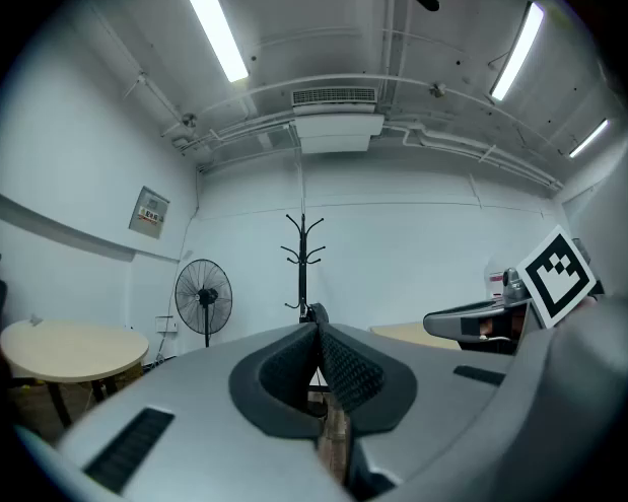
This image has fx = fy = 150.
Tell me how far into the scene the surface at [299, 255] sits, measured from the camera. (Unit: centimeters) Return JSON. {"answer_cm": 118.5}
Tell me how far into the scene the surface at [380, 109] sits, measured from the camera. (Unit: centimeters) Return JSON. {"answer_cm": 142.6}
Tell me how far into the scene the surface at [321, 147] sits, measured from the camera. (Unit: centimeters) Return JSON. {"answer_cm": 184.7}
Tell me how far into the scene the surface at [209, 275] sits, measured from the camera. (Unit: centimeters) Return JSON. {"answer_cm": 151.1}
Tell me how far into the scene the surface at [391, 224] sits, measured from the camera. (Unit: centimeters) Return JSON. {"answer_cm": 176.5}
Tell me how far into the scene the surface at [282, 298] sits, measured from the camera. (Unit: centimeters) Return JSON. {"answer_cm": 171.1}
